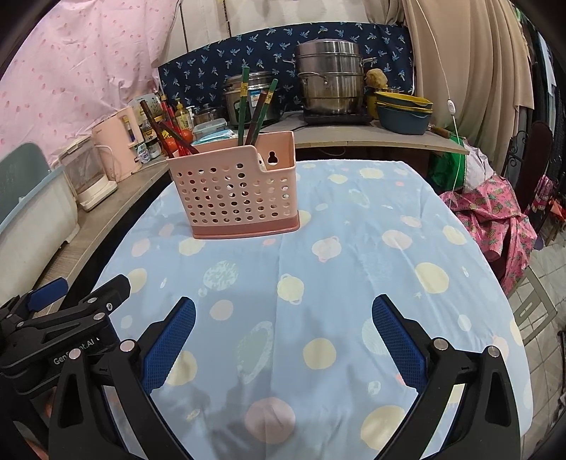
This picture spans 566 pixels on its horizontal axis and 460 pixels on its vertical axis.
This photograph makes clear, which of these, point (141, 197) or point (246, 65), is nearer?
point (141, 197)

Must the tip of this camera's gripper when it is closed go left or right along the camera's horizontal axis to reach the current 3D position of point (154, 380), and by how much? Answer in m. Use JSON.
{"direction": "left", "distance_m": 0.047}

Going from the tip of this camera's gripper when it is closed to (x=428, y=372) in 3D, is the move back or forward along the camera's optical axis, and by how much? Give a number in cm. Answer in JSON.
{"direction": "back", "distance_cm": 7.8}

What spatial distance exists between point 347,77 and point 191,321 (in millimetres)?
890

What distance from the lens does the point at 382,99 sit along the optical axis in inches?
24.89

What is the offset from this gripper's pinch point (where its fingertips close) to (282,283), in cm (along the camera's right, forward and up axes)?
(-0.4, 14.5, -2.1)

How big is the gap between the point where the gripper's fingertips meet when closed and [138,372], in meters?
0.09

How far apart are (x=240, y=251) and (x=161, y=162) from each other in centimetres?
52.1

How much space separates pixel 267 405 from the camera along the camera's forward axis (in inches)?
6.45

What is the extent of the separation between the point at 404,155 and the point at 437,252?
594mm

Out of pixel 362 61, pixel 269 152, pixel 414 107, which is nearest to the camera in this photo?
pixel 269 152

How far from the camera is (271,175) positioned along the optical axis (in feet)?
0.95

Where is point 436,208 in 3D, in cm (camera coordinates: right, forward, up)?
(30.1, 35.5, 5.8)

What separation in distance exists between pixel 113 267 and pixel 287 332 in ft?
1.16

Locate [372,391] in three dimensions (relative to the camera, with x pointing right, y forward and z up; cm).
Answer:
(8.5, 16.0, -14.7)

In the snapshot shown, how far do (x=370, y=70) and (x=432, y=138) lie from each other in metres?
0.41

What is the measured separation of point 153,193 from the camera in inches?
22.03

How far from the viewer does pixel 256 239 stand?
341 mm

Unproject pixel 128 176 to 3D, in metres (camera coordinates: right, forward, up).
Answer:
(-0.556, 0.616, 0.221)

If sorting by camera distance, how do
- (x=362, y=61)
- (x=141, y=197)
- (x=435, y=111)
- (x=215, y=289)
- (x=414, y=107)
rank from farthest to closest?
1. (x=435, y=111)
2. (x=362, y=61)
3. (x=414, y=107)
4. (x=141, y=197)
5. (x=215, y=289)

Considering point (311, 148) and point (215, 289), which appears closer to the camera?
point (215, 289)

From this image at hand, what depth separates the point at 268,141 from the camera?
314 millimetres

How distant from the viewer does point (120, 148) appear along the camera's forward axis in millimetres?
553

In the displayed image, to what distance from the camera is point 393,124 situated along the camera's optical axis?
660 millimetres

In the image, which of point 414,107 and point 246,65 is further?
point 246,65

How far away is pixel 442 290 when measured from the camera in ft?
0.74

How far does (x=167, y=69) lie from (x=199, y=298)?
1375 millimetres
